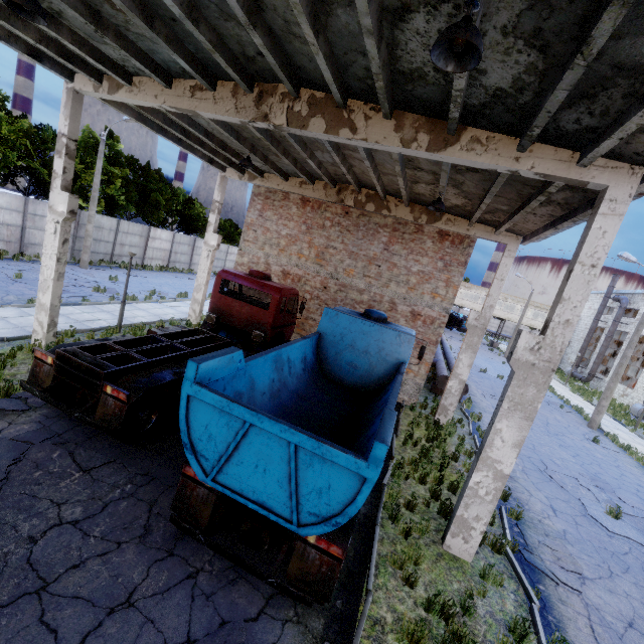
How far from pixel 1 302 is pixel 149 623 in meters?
14.3

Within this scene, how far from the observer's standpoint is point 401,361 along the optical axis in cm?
913

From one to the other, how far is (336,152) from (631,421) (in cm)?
2927

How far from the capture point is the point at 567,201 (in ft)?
25.5

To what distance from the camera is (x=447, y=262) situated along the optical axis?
530 inches

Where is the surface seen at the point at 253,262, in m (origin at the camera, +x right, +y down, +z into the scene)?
(-3.47, -3.01, 16.19)

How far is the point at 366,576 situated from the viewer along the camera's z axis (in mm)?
5707

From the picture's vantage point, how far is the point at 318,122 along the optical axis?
22.4 feet

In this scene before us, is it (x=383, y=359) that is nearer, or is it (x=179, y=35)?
(x=179, y=35)

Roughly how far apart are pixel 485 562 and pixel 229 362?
682 cm

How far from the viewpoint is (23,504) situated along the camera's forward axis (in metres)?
5.19

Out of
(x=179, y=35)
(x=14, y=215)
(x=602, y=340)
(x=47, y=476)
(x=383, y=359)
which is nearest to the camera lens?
(x=47, y=476)

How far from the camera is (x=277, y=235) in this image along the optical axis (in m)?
15.7

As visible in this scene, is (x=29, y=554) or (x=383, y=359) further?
(x=383, y=359)

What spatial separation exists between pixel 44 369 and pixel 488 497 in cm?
984

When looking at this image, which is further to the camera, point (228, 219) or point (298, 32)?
point (228, 219)

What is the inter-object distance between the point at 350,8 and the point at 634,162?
516cm

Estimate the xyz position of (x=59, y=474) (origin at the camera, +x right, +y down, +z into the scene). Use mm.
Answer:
(-4799, 2791, 5895)

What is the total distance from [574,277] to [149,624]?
8320 millimetres

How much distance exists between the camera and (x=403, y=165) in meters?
9.06

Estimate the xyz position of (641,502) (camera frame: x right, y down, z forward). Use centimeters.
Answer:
(1160, 656, 1169)

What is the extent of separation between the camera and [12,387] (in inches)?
297

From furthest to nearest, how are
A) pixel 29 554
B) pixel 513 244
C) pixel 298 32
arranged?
1. pixel 513 244
2. pixel 298 32
3. pixel 29 554
